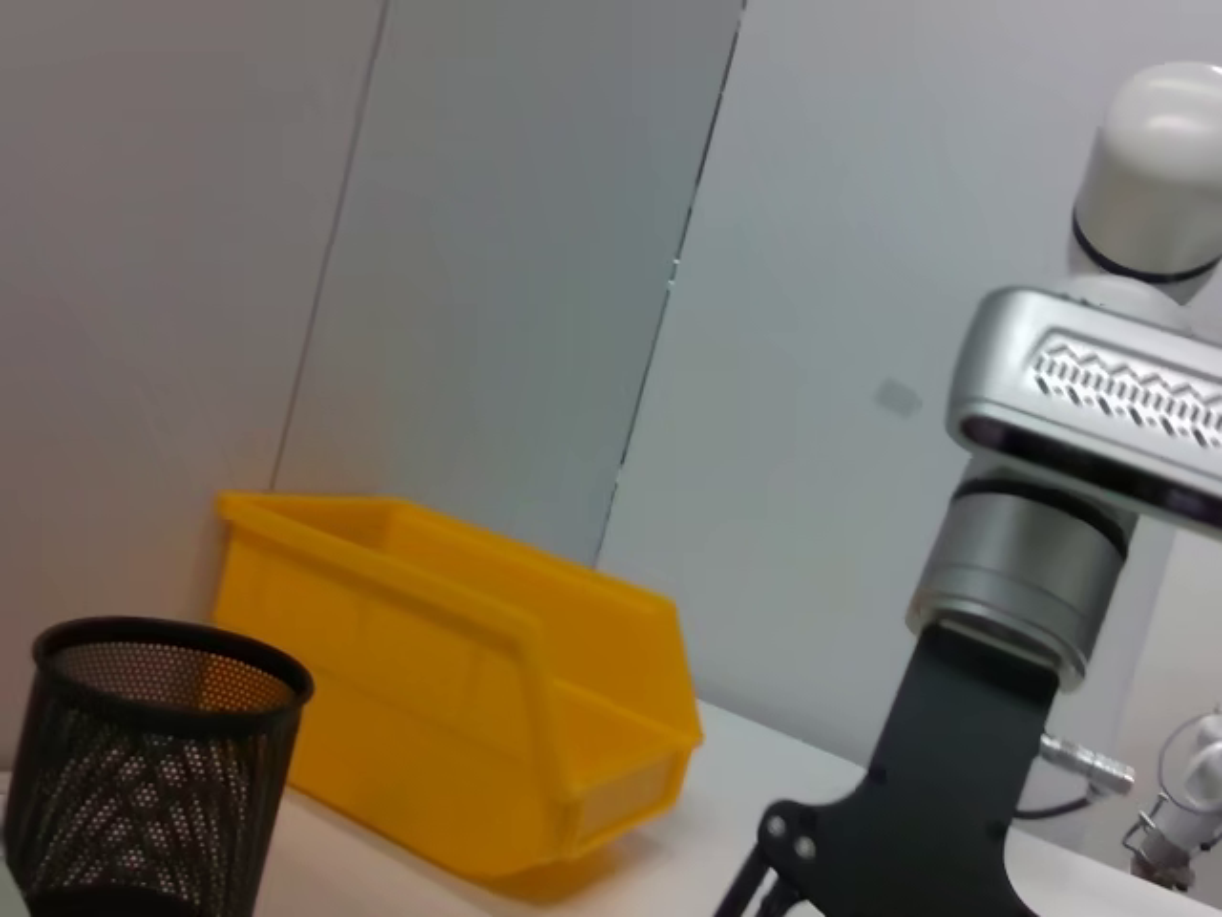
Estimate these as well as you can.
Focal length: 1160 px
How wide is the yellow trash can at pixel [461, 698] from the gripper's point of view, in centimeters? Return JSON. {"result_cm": 23.8}
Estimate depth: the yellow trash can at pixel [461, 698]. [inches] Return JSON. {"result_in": 19.2}
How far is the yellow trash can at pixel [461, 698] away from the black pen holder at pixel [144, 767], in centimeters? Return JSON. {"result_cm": 17.7}
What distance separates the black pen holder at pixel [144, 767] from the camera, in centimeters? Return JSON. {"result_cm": 32.5}
